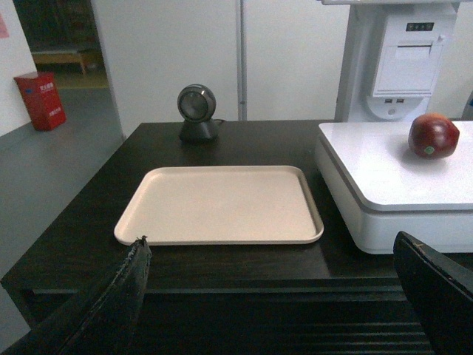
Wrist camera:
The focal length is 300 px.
Operator: Looking at the image, how far left or right of the fingertips is the mango located at (434, 136)? Use metres. Return JSON. Positive means right.
Robot: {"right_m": 0.253}
